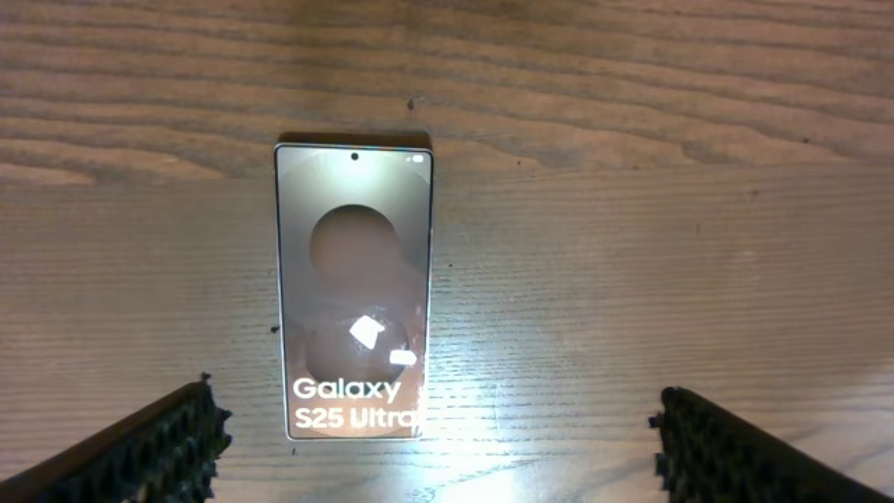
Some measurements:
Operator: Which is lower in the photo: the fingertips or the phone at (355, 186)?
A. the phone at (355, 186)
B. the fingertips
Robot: B
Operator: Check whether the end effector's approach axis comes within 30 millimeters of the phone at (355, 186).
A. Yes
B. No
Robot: B
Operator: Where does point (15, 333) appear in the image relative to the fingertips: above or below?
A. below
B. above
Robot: B
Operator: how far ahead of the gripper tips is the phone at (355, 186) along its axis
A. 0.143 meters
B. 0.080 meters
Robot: A
